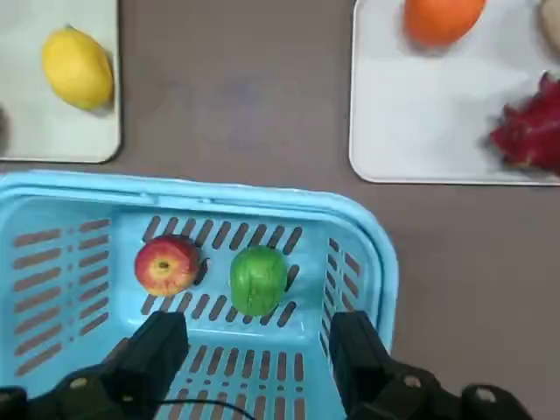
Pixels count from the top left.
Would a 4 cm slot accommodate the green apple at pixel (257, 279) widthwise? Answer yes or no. No
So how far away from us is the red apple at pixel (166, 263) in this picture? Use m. Roughly 0.366 m
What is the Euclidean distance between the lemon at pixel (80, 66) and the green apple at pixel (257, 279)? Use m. Roughly 0.284 m
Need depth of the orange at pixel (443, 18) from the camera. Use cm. Roughly 32.0 cm
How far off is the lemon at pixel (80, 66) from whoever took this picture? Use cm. Roughly 34.3 cm
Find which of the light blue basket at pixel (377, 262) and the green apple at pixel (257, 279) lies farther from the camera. The green apple
